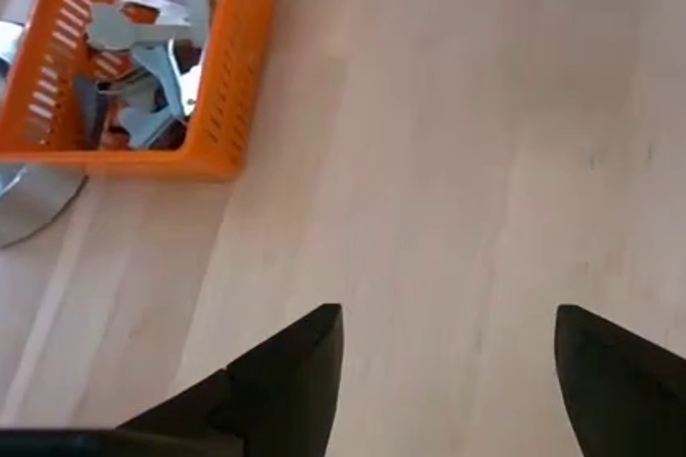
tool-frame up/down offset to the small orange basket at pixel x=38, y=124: Up 17 millimetres.
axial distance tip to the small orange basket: 173 millimetres.
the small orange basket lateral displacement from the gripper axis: Left 192 millimetres.
